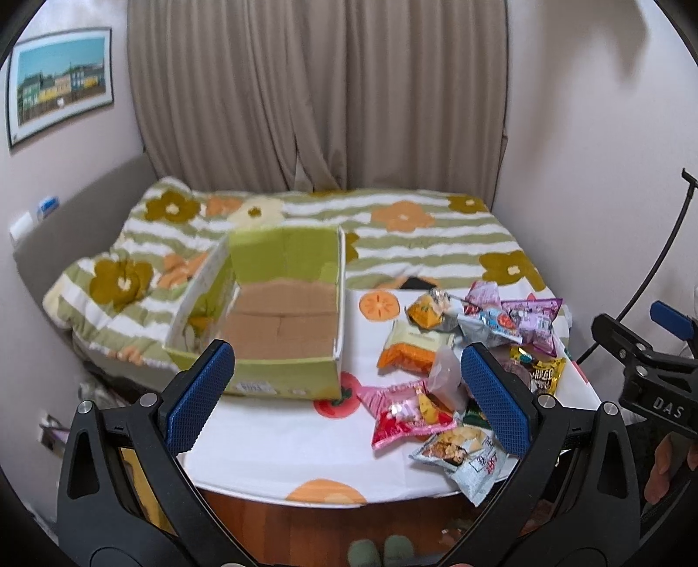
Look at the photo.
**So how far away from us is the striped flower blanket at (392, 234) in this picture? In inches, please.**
43.1in

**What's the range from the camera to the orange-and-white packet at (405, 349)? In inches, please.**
16.2in

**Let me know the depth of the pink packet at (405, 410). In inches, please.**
12.7in

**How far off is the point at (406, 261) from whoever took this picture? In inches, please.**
37.3in

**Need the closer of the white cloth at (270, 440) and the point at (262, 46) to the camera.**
the white cloth at (270, 440)

